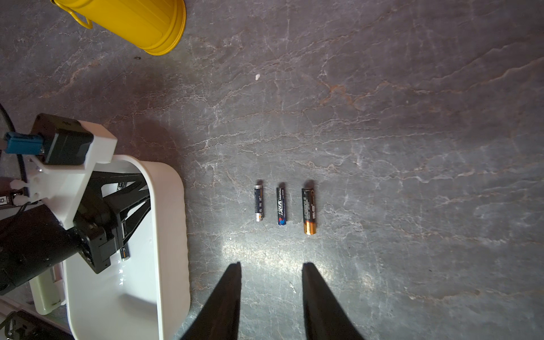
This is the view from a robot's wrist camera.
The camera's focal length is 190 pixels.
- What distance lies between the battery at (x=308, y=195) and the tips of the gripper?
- Around 13.0 cm.
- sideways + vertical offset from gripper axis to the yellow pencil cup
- 14.7 cm to the left / 13.0 cm up.
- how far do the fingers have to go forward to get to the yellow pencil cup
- Around 21.4 cm.
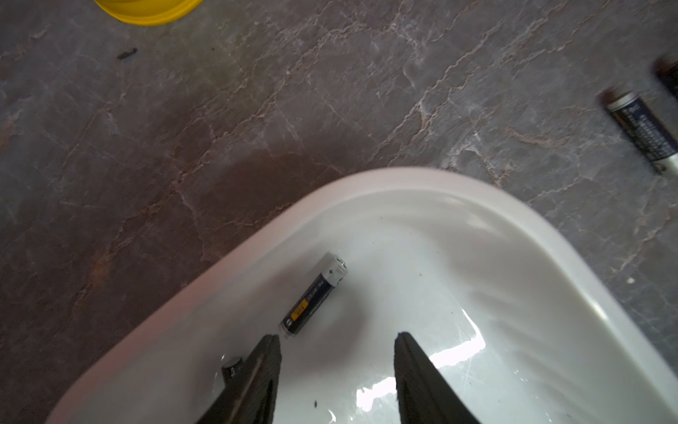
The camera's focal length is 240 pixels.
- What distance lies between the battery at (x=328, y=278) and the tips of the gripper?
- Around 2.7 cm.
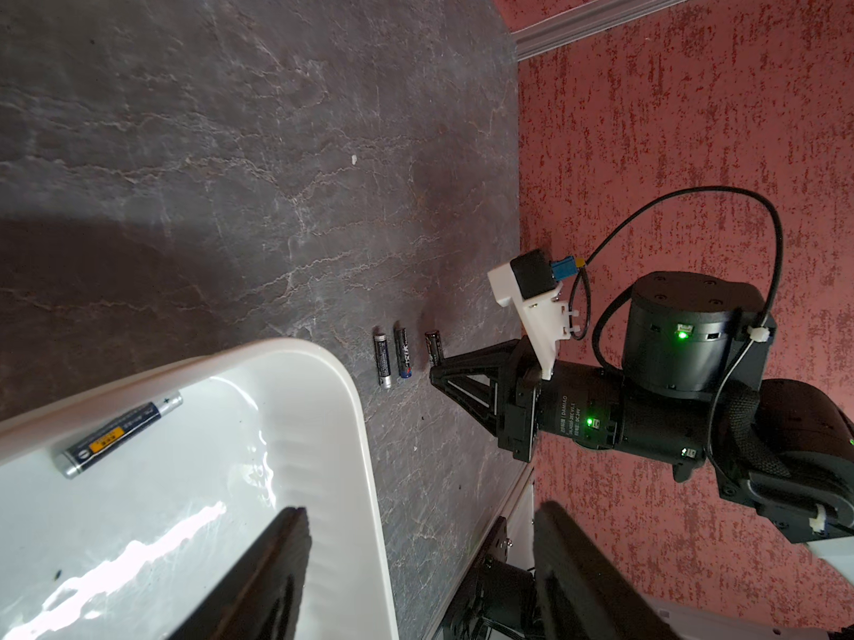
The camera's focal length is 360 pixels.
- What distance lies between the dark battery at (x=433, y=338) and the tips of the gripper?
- Around 27.8 cm.
